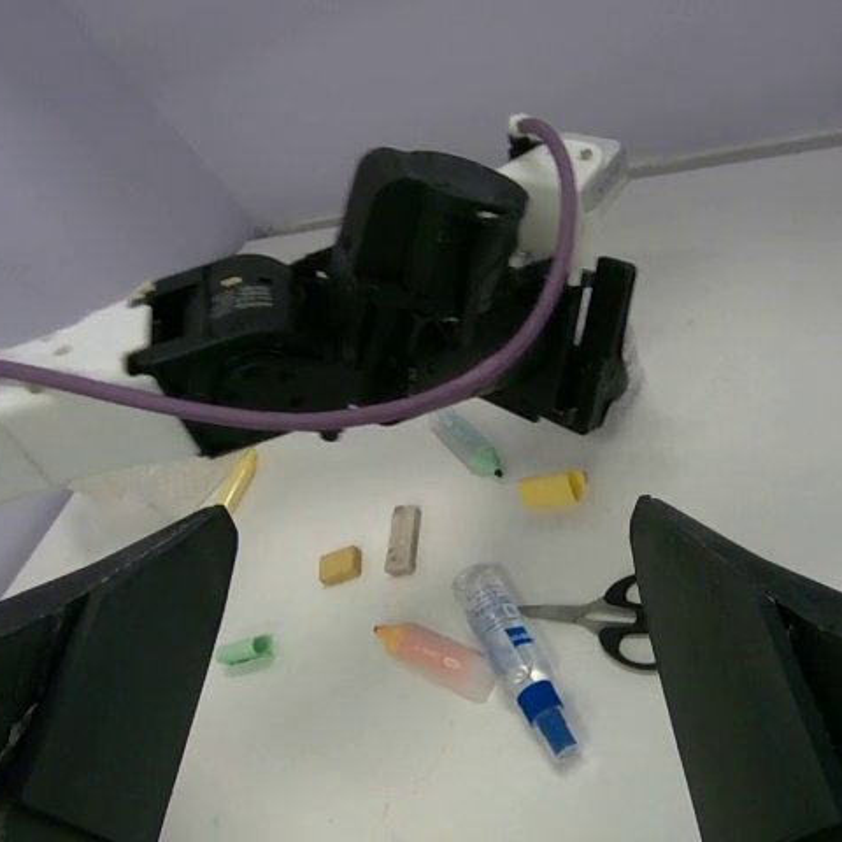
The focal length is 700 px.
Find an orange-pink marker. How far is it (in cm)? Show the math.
Location: (439, 658)
Edges: (423, 677), (443, 637)
Size in the image = sqrt((443 - 423)**2 + (677 - 637)**2) = 45 px
Real size ~ 2.8 cm
Depth = focal length * real size / size in the image = 700 * 2.8 / 45 = 43.6 cm
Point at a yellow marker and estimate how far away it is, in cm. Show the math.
Location: (551, 490)
Edges: (522, 496), (586, 485)
Size in the image = sqrt((586 - 522)**2 + (496 - 485)**2) = 65 px
Real size ~ 4.5 cm
Depth = focal length * real size / size in the image = 700 * 4.5 / 65 = 48.5 cm
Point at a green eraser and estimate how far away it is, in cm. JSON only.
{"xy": [235, 653], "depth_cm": 52.9}
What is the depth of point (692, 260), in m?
0.555
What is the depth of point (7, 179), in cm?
77.3
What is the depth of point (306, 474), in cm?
63.7
